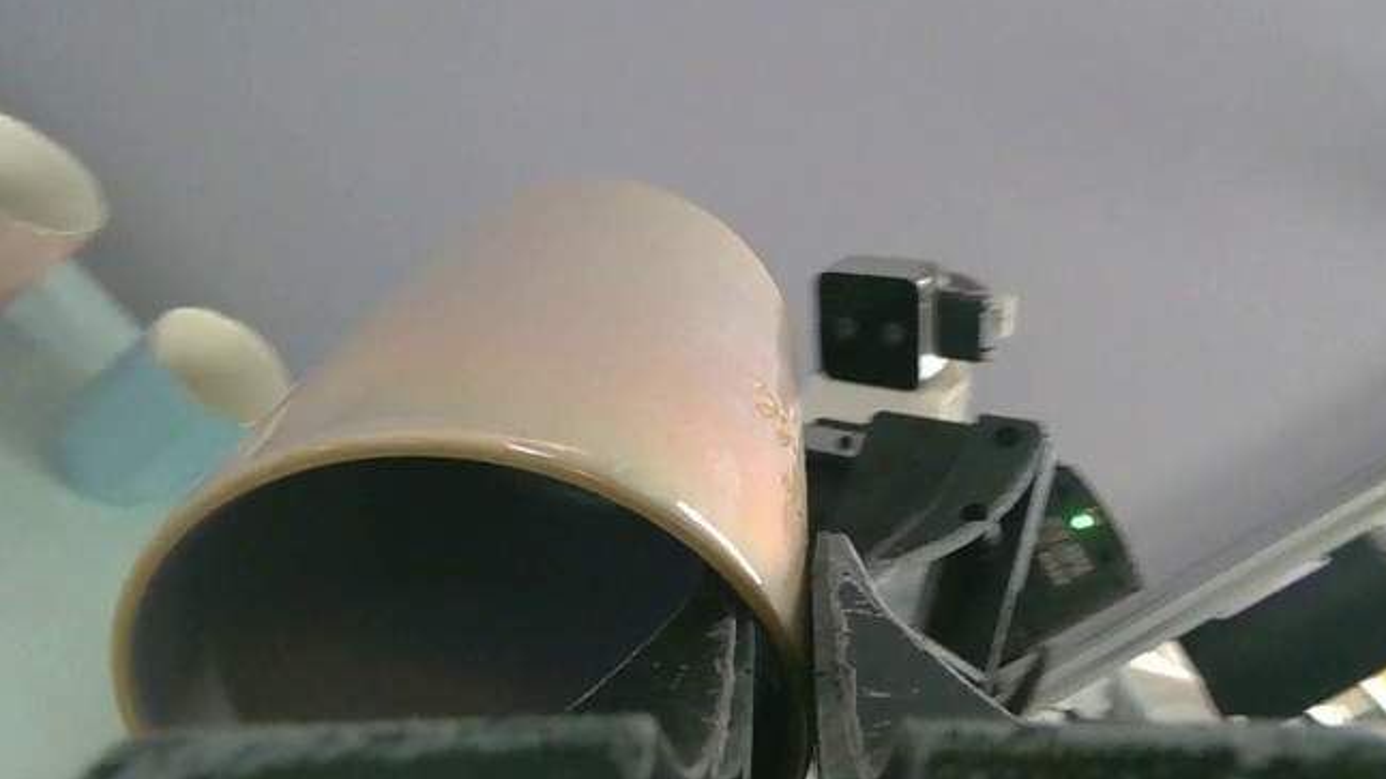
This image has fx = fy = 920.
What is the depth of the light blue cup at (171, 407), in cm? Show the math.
Real size ≈ 13.2 cm
Opposite edges: (80, 492), (253, 331)
Apparent size = √((253 - 80)² + (492 - 331)²) = 236 px
Depth = focal length · real size / apparent size = 920 · 13.2 / 236 = 51.5 cm
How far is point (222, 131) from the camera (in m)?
0.647
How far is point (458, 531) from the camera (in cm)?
17.2
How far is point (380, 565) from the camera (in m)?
0.156
